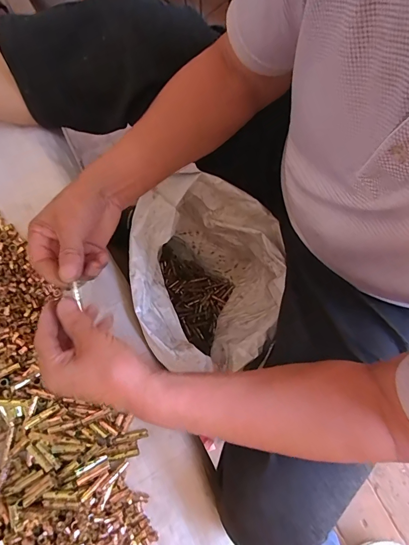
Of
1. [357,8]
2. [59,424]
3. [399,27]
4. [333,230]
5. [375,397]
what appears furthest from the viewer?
[59,424]

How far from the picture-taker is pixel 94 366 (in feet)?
1.016

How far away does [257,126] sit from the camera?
0.491 m

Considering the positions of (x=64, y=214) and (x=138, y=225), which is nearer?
(x=64, y=214)

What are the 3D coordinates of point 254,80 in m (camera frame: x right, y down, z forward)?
(0.057, -0.222, 0.401)

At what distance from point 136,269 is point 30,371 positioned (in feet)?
0.601

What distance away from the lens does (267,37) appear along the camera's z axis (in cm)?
33.3

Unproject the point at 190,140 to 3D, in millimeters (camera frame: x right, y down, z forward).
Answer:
(-17, -162, 424)

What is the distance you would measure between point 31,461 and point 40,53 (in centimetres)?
50.5

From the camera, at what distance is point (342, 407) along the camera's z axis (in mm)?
302

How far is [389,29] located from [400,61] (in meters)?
0.022

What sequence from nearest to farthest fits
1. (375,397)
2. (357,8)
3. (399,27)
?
(399,27), (357,8), (375,397)

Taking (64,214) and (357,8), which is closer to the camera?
(357,8)

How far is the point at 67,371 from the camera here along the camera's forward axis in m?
0.313

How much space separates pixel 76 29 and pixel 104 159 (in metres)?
0.175

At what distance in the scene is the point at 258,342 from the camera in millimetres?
484

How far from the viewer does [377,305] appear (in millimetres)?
430

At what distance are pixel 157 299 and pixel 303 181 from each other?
244 millimetres

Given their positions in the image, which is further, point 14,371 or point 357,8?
point 14,371

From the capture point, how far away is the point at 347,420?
297mm

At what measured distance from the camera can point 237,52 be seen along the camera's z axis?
38.1cm

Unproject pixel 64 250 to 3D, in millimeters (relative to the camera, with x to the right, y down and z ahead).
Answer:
(-155, -24, 385)

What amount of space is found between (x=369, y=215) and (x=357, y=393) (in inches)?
6.14
